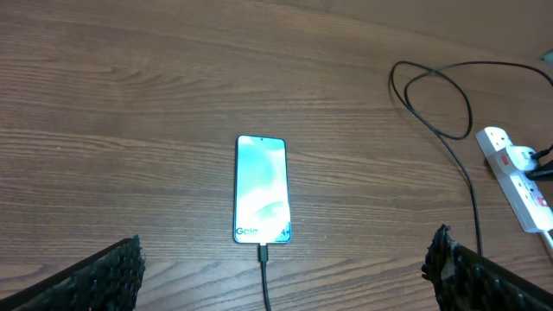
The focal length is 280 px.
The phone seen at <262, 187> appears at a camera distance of 39 cm.
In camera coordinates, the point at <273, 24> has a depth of 57 cm.
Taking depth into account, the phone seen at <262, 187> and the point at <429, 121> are 38 cm apart.
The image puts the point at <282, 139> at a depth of 44 cm.
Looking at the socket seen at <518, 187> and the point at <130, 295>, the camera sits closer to the point at <130, 295>.
